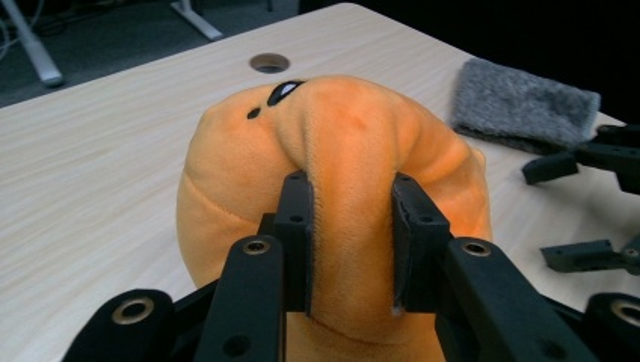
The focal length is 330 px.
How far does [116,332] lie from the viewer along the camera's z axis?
0.167 ft

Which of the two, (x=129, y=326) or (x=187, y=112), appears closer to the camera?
(x=129, y=326)

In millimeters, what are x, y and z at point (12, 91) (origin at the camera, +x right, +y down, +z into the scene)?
(-1216, -357, 1288)

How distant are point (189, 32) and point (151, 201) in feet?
5.925

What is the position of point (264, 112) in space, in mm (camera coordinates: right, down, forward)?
(-22, -28, 132)

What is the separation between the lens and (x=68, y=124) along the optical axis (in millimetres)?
300

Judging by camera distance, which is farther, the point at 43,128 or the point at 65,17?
the point at 65,17

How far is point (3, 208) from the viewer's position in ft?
0.769

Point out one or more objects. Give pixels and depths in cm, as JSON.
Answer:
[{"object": "grey cloth", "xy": [523, 106], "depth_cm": 34.7}]

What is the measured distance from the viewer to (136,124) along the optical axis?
0.308 meters

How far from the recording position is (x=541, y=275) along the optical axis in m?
0.238

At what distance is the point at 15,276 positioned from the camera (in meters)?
0.203

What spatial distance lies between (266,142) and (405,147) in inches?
2.18

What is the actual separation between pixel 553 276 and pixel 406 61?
313 mm

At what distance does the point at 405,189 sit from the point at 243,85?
12.33 inches

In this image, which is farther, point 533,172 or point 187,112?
point 187,112

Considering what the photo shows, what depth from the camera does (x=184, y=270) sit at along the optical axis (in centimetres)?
21.6

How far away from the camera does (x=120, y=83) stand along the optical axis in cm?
34.9
